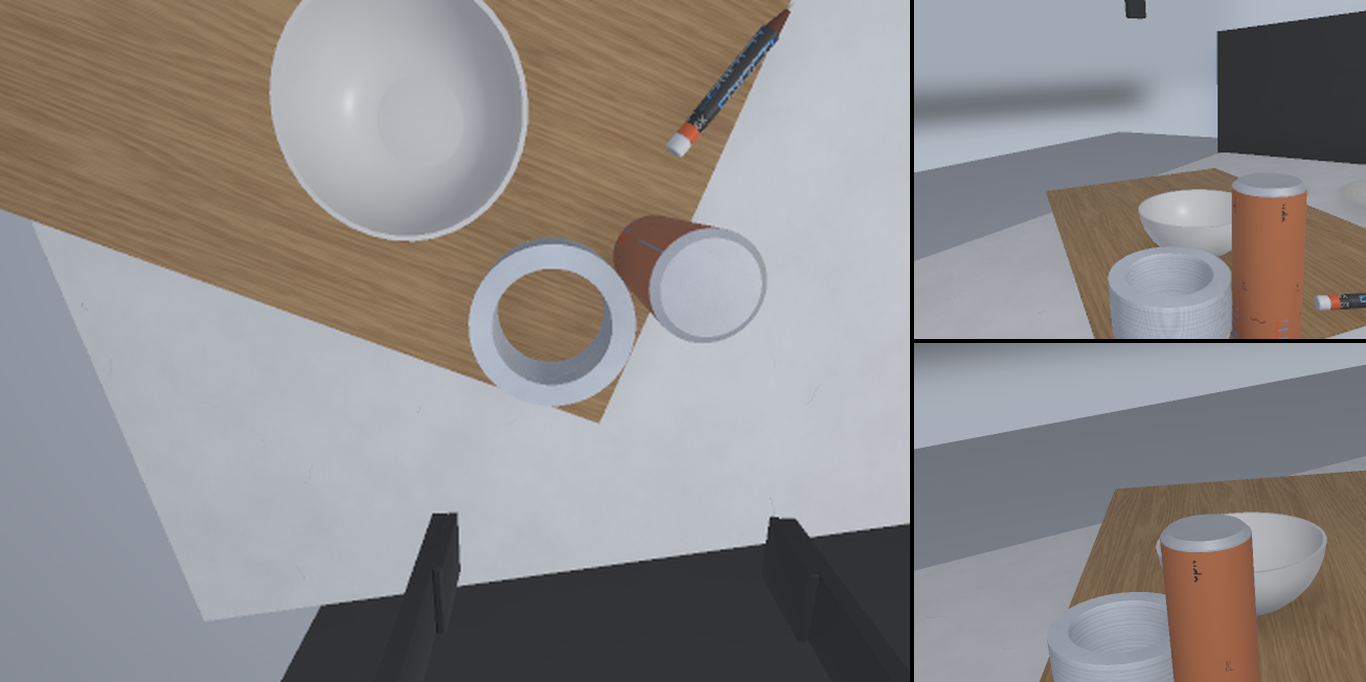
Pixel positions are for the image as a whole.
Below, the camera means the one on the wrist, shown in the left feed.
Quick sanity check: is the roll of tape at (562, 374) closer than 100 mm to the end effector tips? no
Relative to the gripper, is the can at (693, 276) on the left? no
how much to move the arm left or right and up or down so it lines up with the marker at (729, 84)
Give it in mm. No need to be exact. right: 95 mm / up: 142 mm
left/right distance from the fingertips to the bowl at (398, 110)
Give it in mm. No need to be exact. left: 112 mm
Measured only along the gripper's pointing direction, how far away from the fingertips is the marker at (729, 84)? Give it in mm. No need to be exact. 249 mm
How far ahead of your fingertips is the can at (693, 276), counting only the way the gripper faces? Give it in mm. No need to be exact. 127 mm
